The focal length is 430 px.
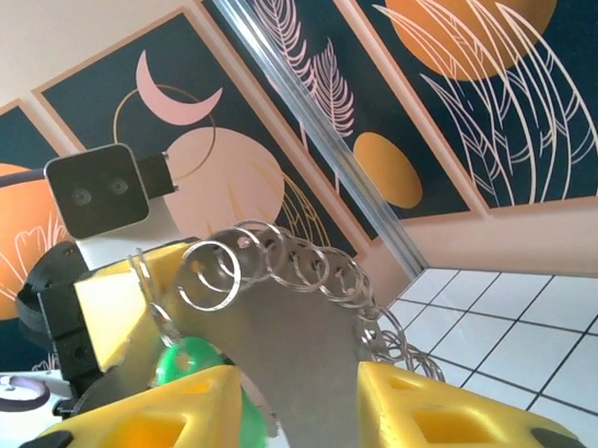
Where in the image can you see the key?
(194,367)

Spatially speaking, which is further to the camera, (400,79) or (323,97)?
(323,97)

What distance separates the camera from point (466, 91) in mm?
594

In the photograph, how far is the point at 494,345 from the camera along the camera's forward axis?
60.2cm

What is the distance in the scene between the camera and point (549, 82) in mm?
498

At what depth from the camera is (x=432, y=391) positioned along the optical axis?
75 mm

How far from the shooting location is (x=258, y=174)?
877mm

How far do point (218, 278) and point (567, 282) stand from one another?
63.2 centimetres

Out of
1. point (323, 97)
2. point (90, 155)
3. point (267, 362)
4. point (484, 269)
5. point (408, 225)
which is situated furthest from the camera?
point (408, 225)

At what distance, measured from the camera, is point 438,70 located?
1.984 ft

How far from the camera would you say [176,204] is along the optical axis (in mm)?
815

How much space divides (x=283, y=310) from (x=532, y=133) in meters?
0.535

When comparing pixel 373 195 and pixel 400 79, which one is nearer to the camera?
pixel 400 79

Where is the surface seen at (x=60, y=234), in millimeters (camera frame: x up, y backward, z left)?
(-18, -736, 414)

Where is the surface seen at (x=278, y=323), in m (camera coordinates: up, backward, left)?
(-0.033, -0.141, 0.007)

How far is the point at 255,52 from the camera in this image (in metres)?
0.877

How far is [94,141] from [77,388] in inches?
26.30

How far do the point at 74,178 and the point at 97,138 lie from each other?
63.0 centimetres
